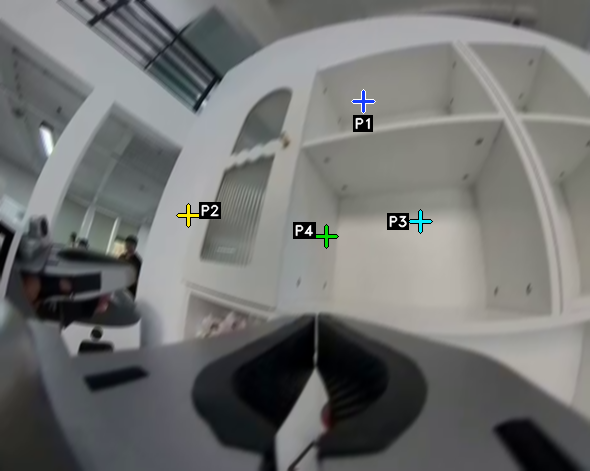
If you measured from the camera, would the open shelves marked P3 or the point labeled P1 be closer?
open shelves marked P3
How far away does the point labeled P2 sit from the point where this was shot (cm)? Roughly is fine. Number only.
111
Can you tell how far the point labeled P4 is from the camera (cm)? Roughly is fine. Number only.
47
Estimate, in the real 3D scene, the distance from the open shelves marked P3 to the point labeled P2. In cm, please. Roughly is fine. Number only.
119
